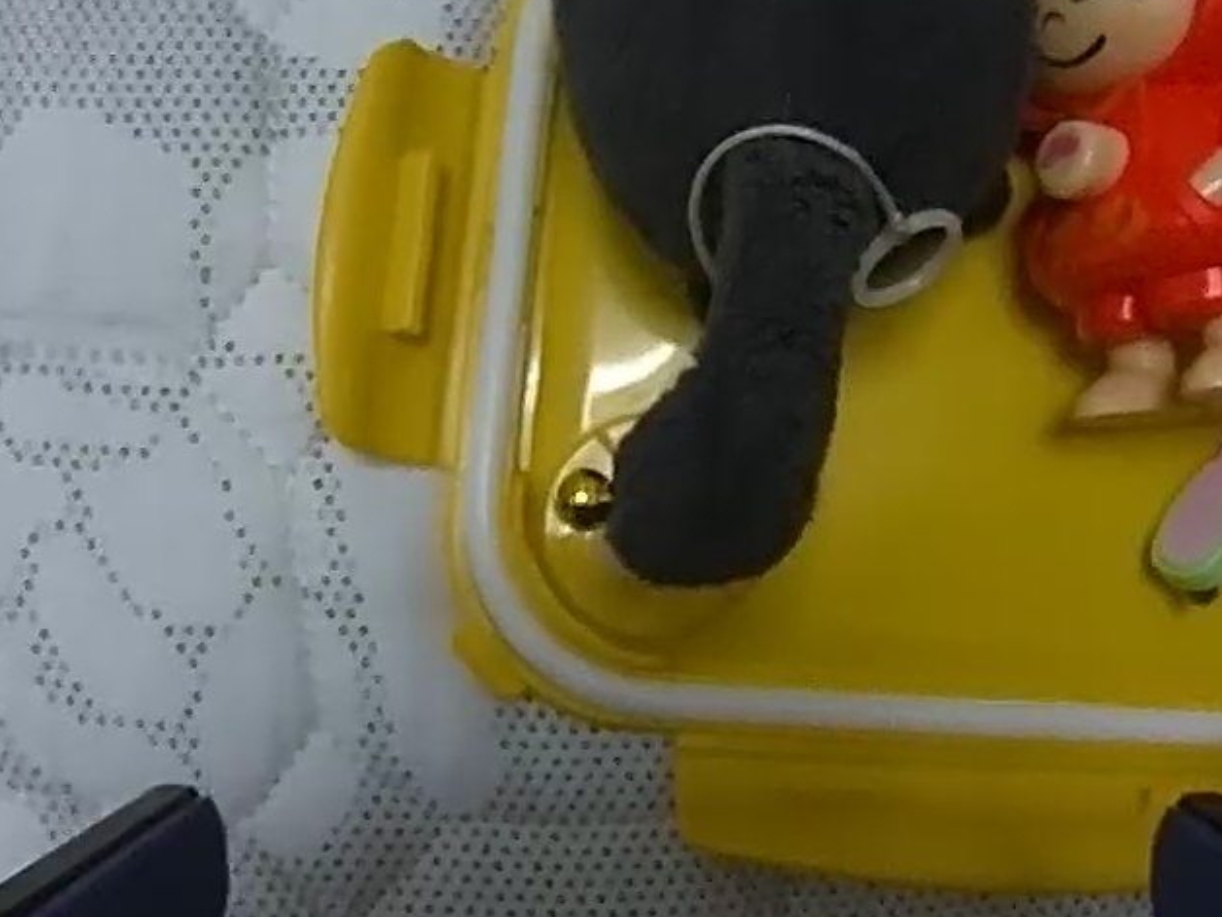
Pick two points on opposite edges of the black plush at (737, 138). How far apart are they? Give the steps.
Real size ≈ 6.0 cm
Opposite edges: (582, 151), (1020, 117)
Size in pixels = √((1020 − 582)² + (151 − 117)²) = 439 px
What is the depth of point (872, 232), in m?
0.179
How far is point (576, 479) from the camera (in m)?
0.232
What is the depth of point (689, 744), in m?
0.233
